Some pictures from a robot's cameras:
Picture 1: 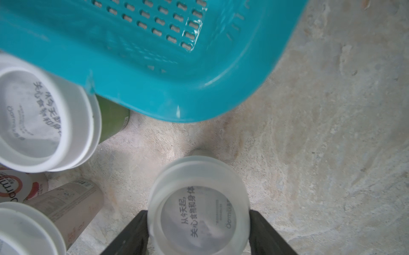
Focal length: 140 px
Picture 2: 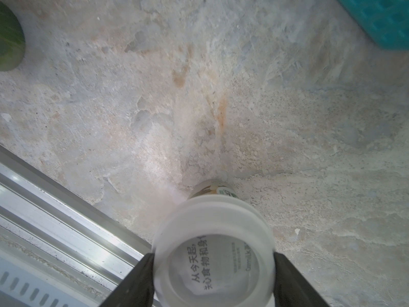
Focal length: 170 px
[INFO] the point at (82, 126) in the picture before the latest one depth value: 3.5 inches
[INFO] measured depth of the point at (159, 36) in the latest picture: 5.4 inches
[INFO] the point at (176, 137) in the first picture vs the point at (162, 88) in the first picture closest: the point at (162, 88) in the first picture
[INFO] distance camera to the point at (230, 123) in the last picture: 5.8 inches
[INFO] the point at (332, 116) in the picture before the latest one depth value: 5.7 inches
